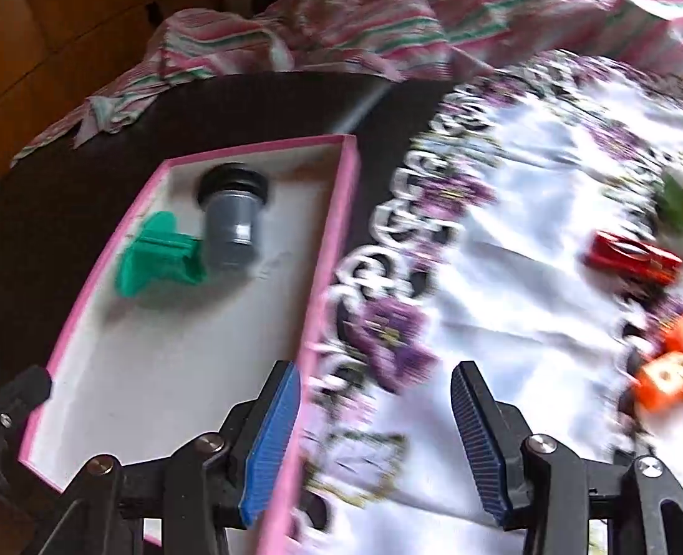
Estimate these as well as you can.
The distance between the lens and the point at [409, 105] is 377 millimetres.
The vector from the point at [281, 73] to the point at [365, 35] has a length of 170 millimetres.
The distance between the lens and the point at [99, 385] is 227 millimetres.
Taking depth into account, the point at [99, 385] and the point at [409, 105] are 388 millimetres apart.
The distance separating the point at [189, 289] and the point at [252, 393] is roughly 101 millimetres.
